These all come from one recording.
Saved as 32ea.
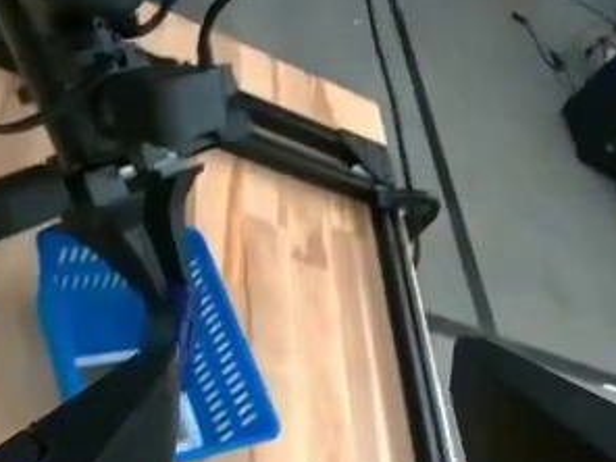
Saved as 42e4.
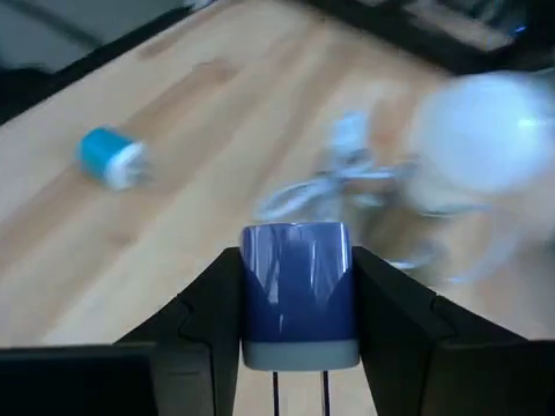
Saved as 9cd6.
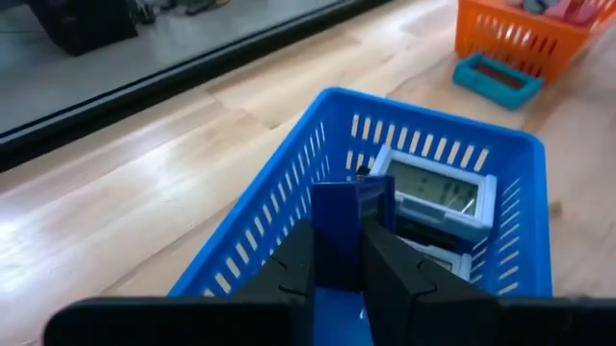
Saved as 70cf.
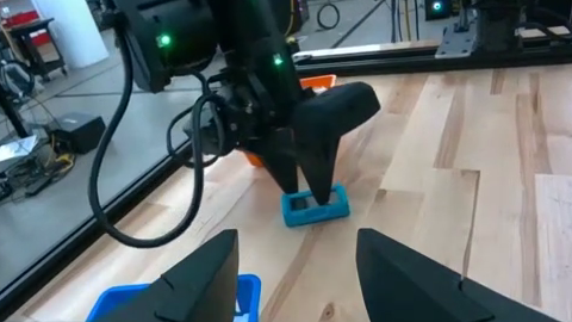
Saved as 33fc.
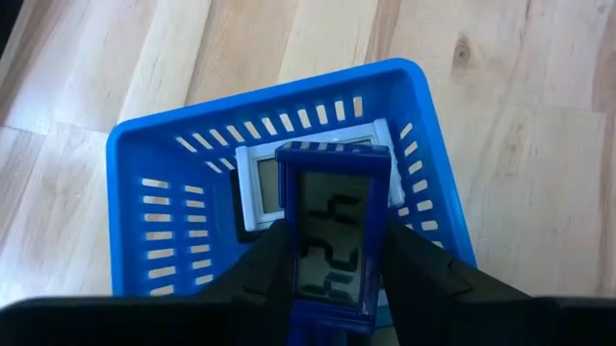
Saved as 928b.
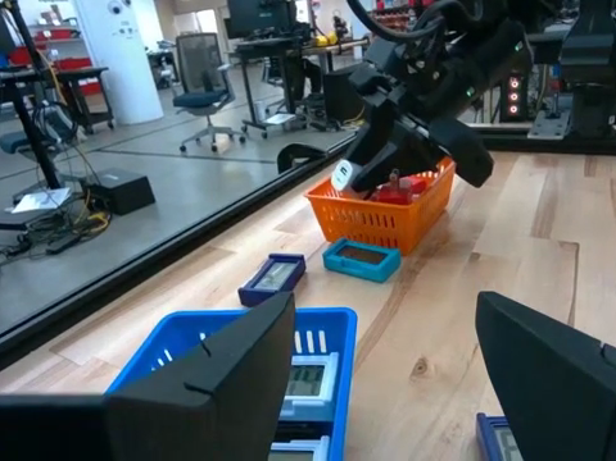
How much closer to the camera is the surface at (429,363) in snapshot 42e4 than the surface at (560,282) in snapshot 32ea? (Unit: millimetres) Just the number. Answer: 2480
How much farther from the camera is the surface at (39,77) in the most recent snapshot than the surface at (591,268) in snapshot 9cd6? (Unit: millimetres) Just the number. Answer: 2841
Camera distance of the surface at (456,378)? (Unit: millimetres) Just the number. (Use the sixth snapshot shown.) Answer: 244
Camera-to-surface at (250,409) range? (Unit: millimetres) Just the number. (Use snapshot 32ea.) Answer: 404
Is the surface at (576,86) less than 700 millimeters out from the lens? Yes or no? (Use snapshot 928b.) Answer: yes
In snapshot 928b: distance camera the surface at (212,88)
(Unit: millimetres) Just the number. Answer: 4415
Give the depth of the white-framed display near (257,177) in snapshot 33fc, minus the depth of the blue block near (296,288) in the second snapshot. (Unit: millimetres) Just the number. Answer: 40
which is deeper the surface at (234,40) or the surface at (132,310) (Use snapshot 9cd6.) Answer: surface at (234,40)
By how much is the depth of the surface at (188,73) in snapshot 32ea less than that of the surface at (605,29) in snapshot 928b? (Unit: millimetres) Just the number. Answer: 151
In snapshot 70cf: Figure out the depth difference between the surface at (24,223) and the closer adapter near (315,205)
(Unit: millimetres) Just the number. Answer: 1844
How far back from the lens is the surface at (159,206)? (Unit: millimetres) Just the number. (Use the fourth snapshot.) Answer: 449
